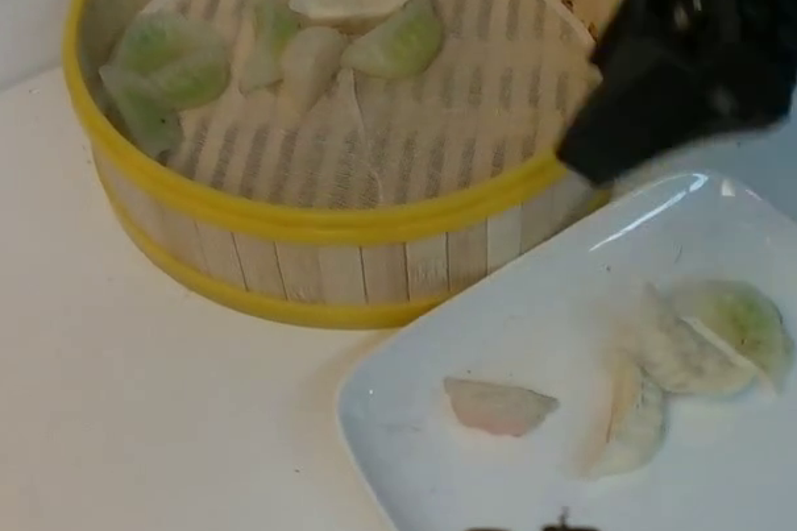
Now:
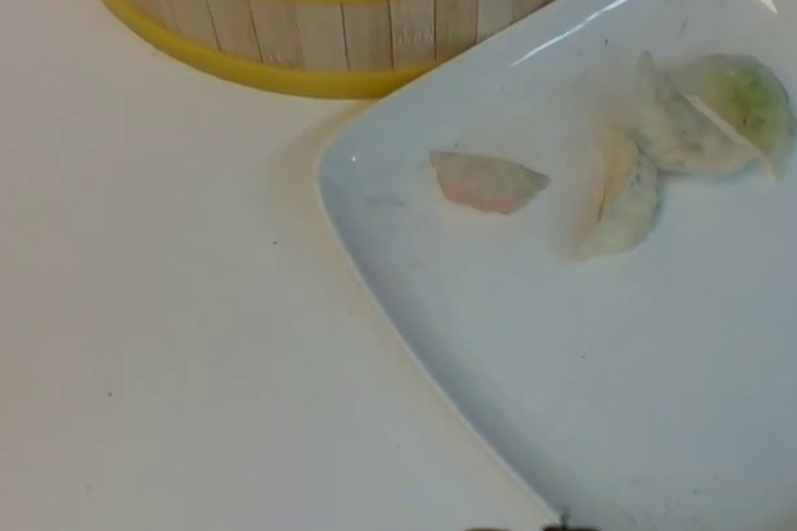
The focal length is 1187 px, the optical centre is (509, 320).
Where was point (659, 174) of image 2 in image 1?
[664, 395]
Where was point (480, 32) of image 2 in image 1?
[489, 264]
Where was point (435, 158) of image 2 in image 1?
[449, 385]
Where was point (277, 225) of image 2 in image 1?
[298, 455]
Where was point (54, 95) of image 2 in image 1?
[90, 336]
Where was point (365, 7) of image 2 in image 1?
[382, 249]
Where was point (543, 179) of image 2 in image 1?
[553, 403]
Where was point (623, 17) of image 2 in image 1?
[624, 247]
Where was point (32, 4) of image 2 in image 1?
[71, 252]
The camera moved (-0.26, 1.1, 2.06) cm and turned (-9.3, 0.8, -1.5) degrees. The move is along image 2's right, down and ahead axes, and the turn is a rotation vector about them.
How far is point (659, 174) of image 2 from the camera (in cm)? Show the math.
Same point in image 1: (664, 395)
Lens distortion: small
With the camera's turn undone = (664, 395) rotated by (9.3, -0.8, 1.5) degrees = (648, 206)
Disparity in y = 206 - 174 = 32 px
Pixels from centre = 206 - 320 = -114 px
Depth = (focal length × move down - pixels from centre × move ahead) / disparity = (1187 × 1.1 - (-114) × 2.06) / 32 = (1305.7 - (-234.84)) / 32 = 1540.54 / 32 = 48.1 cm
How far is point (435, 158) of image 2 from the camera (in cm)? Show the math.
Same point in image 1: (449, 385)
Lens distortion: small
With the camera's turn undone = (449, 385) rotated by (9.3, -0.8, 1.5) degrees = (433, 190)
Disparity in y = 190 - 158 = 32 px
Pixels from centre = 190 - 320 = -130 px
Depth = (focal length × move down - pixels from centre × move ahead) / disparity = (1187 × 1.1 - (-130) × 2.06) / 32 = (1305.7 - (-267.8)) / 32 = 1573.5 / 32 = 49.2 cm
